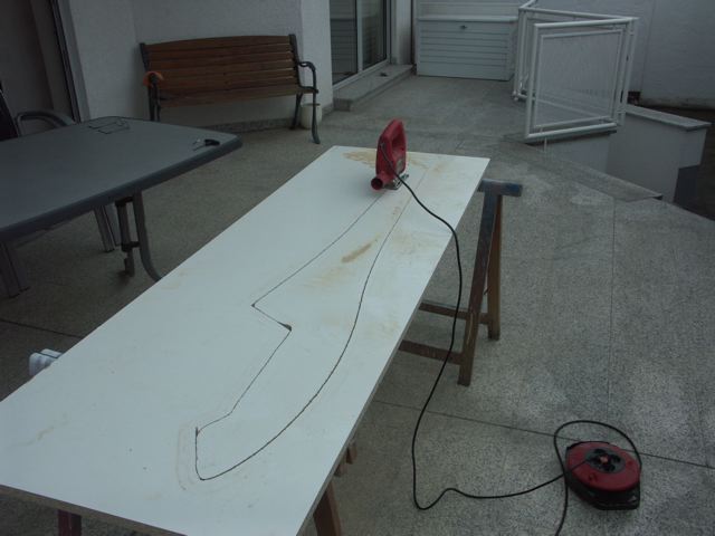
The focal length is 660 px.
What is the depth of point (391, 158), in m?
2.118
